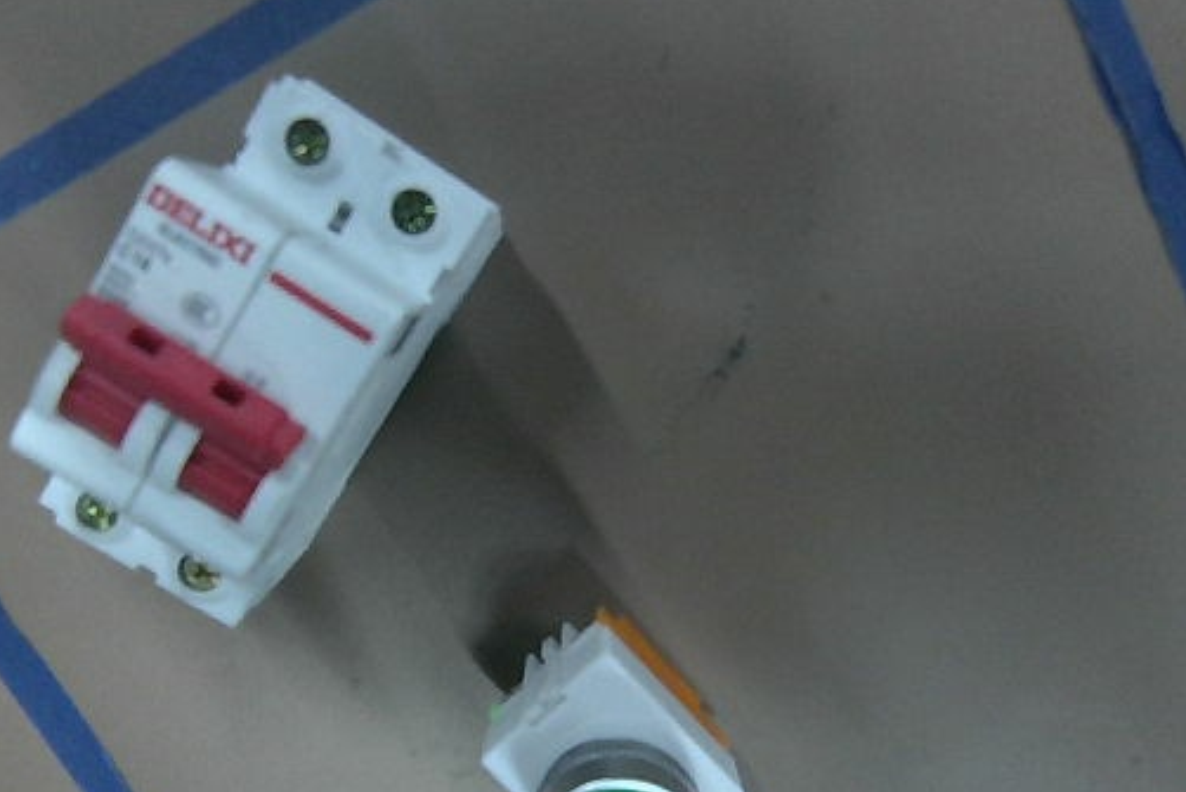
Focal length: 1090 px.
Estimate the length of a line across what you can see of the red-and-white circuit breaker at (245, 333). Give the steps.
Physical span: about 7.6 cm
Edges: (107, 555), (376, 124)
Span in pixels = sqrt((376 - 107)^2 + (555 - 124)^2) = 508 px
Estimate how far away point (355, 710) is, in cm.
22.0
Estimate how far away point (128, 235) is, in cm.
13.6
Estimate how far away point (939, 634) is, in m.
0.217
